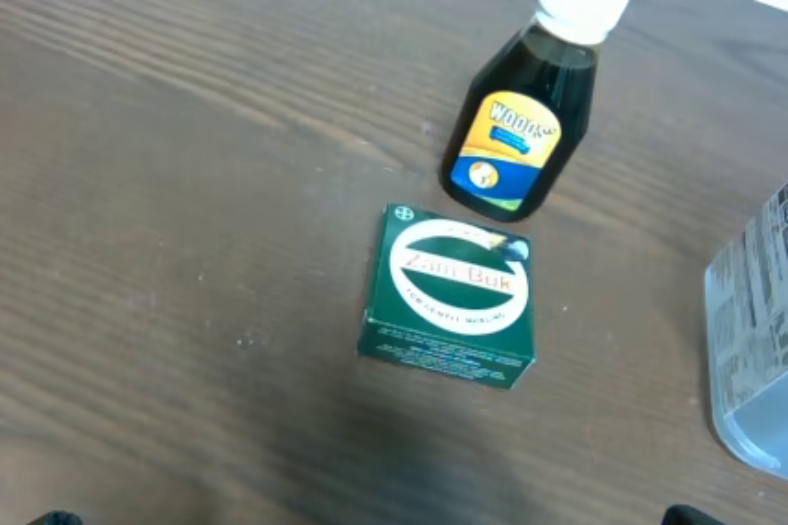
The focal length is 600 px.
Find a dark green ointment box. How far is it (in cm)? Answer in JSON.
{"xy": [450, 308], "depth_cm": 22.4}
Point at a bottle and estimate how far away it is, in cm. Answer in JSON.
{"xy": [520, 131], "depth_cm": 25.2}
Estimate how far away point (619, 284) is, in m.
0.283
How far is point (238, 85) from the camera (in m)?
0.309
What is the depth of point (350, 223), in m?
0.272
